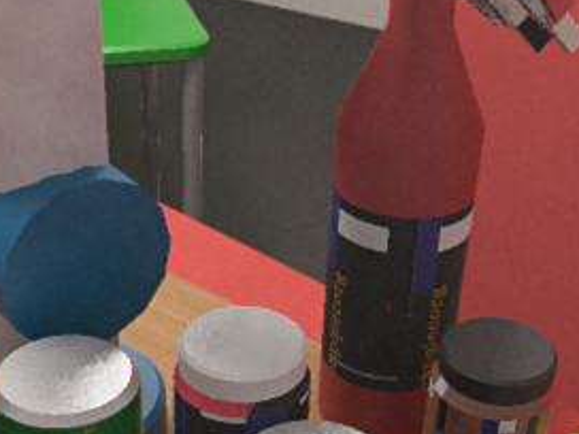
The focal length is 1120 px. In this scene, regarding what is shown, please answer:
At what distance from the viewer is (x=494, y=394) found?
0.507 metres

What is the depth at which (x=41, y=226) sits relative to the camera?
0.504 meters

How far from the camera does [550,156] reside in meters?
1.011

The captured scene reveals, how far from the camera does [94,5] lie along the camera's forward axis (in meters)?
0.503
